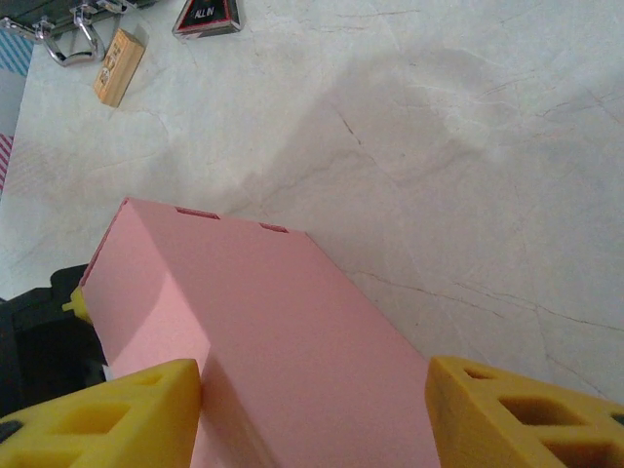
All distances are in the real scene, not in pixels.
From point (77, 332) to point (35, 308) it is 19 mm.
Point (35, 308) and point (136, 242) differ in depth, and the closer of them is point (136, 242).
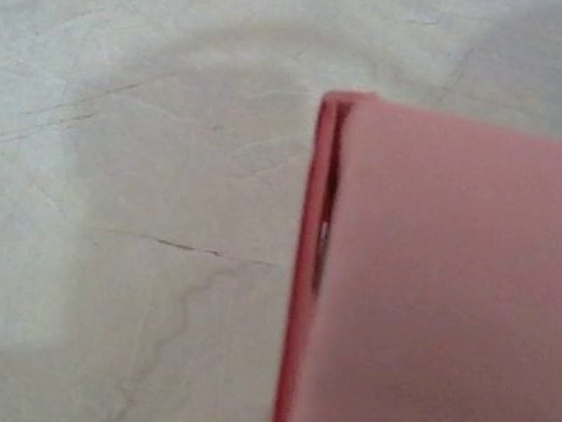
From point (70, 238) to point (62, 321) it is 23 mm.
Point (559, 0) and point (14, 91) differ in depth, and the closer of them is point (14, 91).
